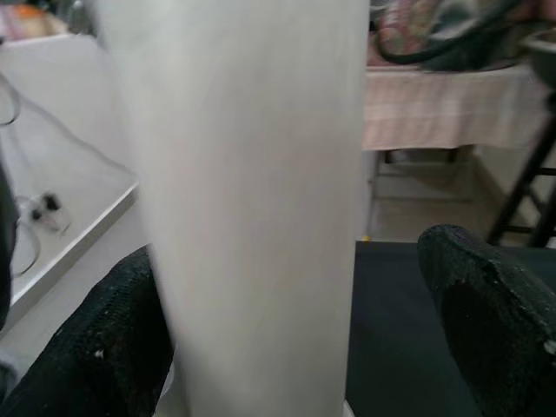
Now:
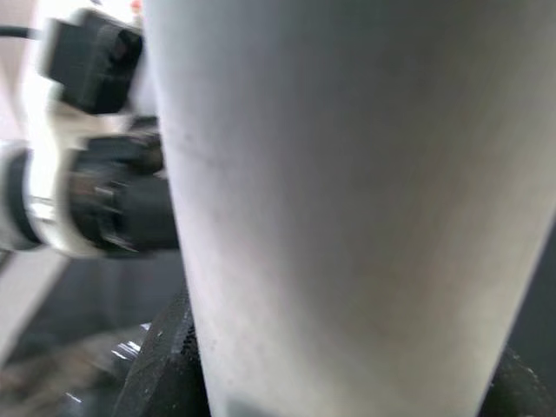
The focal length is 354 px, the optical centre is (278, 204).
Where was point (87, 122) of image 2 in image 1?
out of view
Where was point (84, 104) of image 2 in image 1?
out of view
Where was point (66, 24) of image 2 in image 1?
out of view
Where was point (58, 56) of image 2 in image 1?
out of view
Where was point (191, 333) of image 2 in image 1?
on the gripper
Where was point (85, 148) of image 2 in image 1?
out of view
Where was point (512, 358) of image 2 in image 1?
on the gripper
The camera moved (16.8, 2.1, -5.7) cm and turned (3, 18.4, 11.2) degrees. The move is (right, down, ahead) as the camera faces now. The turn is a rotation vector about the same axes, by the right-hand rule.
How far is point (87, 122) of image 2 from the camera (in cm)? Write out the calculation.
In image 1: out of view, so can't triangulate
Depth: about 16.4 cm
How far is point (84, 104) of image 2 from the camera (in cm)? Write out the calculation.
In image 1: out of view, so can't triangulate
Depth: about 15.4 cm
